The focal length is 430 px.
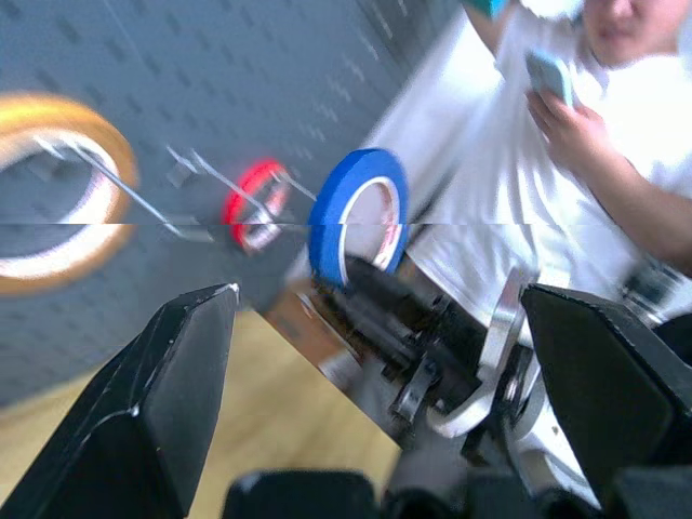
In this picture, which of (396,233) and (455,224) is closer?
(396,233)

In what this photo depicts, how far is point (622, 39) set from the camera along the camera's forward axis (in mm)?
607

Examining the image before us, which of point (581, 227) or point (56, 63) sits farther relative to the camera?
point (581, 227)

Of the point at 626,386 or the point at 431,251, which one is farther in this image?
the point at 431,251

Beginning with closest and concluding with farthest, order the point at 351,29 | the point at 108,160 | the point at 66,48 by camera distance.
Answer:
the point at 66,48 < the point at 108,160 < the point at 351,29

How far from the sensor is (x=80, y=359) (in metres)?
0.327

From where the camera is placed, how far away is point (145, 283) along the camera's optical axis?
32.5 centimetres

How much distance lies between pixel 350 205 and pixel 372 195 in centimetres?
1.8

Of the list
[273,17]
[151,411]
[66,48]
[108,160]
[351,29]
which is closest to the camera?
[151,411]

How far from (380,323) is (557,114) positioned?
1.778ft

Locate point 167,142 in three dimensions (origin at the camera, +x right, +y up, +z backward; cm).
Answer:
(-10.3, 6.9, -24.5)

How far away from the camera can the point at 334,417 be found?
1.719 ft

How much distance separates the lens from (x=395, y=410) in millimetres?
190

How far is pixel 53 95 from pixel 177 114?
71 millimetres

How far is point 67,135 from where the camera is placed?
0.190 meters

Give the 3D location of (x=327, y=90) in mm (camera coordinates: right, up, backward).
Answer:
(-15, 143, -354)

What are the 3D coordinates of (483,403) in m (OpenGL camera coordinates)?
(0.062, -0.063, -0.189)

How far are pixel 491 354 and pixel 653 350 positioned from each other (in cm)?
12.5

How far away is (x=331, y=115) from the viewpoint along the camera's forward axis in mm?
386

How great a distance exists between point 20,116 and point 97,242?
96 millimetres

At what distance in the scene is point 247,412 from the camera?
1.474 feet

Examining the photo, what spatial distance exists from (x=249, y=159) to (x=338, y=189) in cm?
13.1

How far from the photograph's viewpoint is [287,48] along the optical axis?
0.280 m
